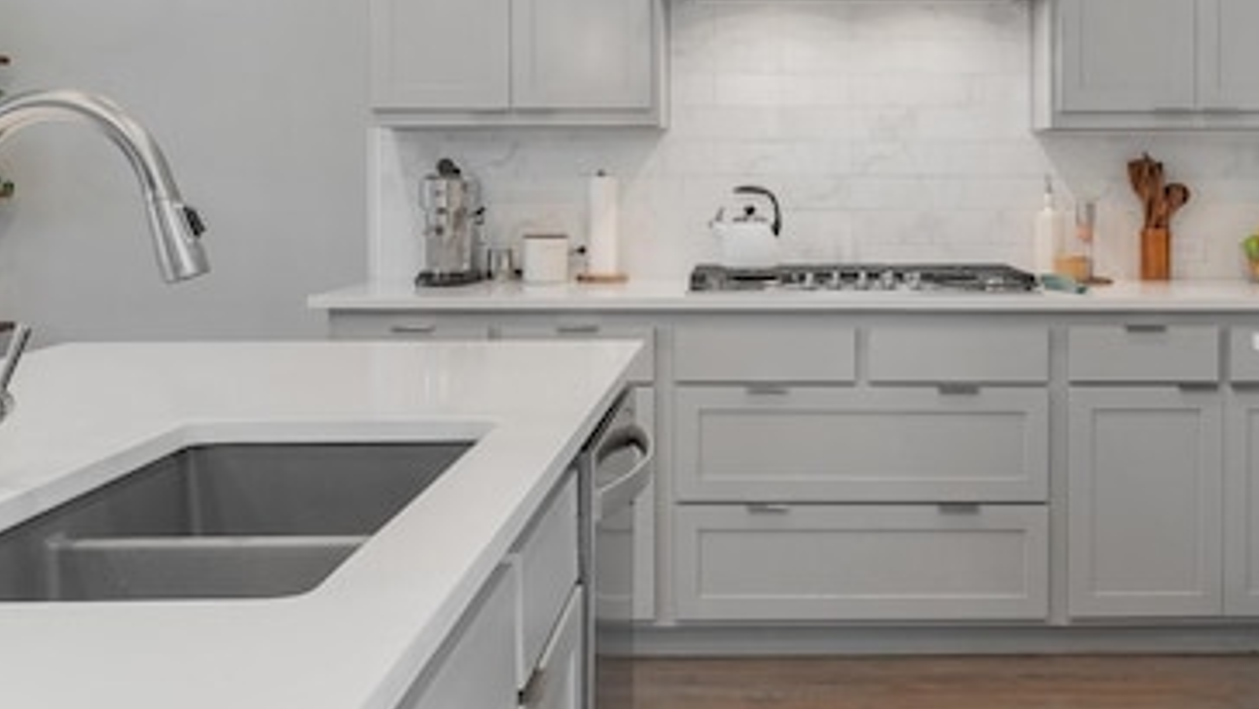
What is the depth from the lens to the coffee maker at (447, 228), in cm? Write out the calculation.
Edge pixels: (449, 158), (449, 286)
True size across the line of sight: about 36.2 cm
Size in the image = 286 - 158 = 128 px
Focal length: about 1370 px
Depth = focal length * true size / size in the image = 1370 * 36.2 / 128 = 387.5 cm
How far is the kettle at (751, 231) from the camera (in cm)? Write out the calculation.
Edge pixels: (747, 183), (747, 268)
True size across the line of sight: about 24.4 cm
Size in the image = 268 - 183 = 85 px
Depth = focal length * true size / size in the image = 1370 * 24.4 / 85 = 393.3 cm
